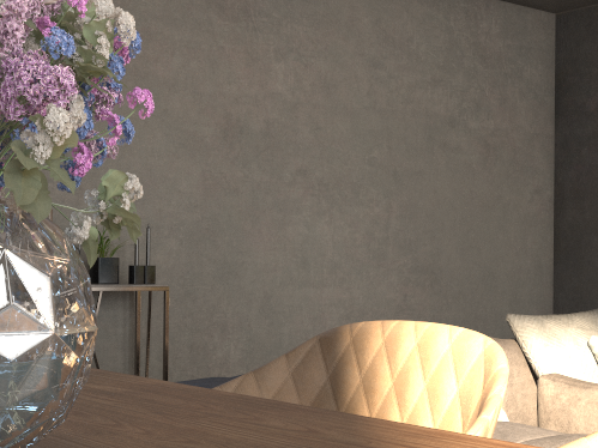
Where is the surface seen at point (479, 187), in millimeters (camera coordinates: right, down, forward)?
(1213, -244, 7144)

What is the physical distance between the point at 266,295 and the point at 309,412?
16.3 ft

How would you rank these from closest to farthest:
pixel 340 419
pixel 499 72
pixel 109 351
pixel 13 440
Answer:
pixel 13 440, pixel 340 419, pixel 109 351, pixel 499 72

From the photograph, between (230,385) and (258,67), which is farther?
(258,67)

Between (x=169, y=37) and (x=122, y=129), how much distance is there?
15.9 ft

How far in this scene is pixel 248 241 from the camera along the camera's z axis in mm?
5937

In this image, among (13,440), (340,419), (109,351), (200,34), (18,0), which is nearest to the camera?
(18,0)

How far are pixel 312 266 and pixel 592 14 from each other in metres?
2.86

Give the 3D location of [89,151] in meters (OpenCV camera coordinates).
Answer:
(-0.17, -0.06, 0.83)

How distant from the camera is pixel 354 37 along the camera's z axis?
6468mm

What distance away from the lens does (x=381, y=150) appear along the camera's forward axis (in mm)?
6590

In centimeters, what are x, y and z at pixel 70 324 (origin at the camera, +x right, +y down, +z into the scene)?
(-17, 7, 76)

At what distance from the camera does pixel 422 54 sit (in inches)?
269

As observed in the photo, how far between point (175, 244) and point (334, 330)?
158 inches

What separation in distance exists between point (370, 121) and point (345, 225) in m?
0.68

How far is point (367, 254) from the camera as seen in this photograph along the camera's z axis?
650 cm

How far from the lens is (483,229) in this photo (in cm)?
716

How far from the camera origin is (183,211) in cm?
567

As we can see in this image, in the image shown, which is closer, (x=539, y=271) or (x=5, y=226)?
(x=5, y=226)

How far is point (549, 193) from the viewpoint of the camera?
7599 mm

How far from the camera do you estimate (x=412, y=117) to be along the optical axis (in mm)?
6765

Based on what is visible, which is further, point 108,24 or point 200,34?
point 200,34

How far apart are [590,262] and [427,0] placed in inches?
84.2
